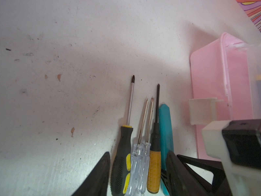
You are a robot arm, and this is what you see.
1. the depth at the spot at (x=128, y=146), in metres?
0.154
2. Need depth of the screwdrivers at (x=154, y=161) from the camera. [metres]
0.172
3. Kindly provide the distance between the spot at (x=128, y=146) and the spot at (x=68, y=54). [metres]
0.138
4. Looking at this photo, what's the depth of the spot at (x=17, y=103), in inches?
4.8
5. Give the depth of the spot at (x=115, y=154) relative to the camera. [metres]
0.162
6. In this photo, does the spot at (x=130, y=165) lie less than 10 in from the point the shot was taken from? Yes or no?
Yes
